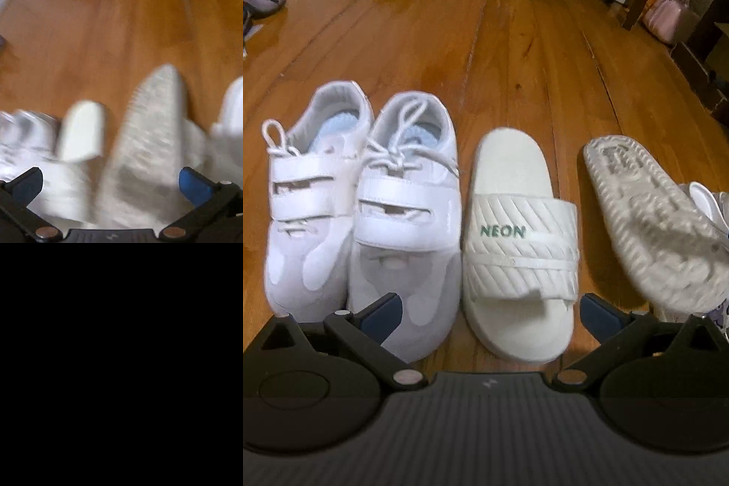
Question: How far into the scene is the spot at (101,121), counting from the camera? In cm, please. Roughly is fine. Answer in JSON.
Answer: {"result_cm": 36}

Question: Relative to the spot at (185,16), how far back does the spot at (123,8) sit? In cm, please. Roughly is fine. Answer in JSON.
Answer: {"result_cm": 12}

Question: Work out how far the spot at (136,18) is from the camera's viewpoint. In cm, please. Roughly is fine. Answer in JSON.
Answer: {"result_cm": 47}

